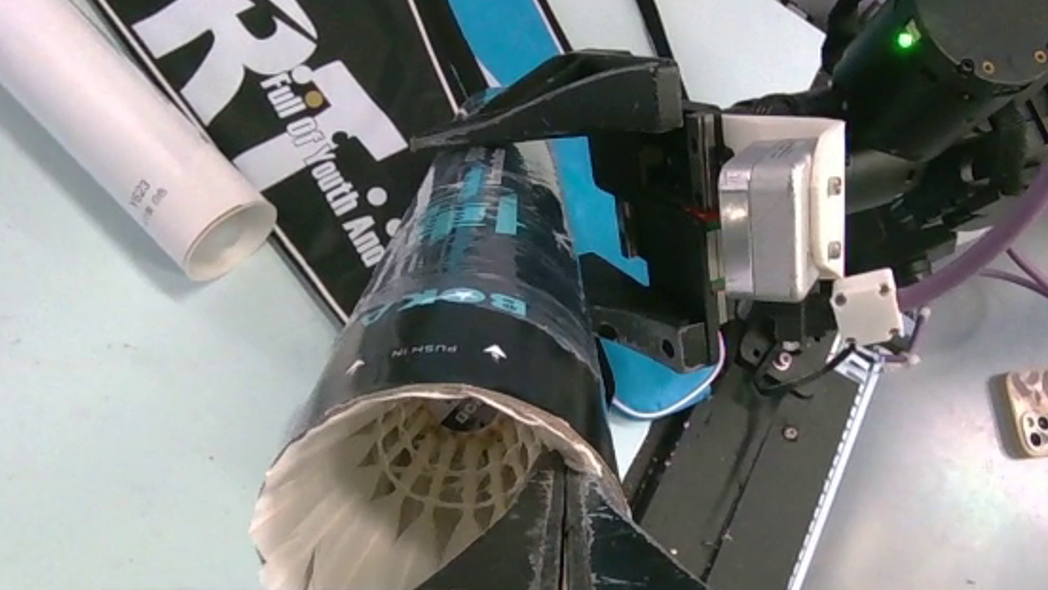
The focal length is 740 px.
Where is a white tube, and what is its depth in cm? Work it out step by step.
Location: (35, 42)
Opposite edges: (55, 136), (130, 63)
Apparent size = √((130 − 55)² + (136 − 63)²) = 105 px
Physical size ≈ 6.1 cm
Distance = focal length × physical size ÷ apparent size = 740 × 6.1 ÷ 105 = 43.0 cm
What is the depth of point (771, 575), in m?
0.523
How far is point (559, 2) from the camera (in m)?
0.603
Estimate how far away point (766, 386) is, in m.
0.553
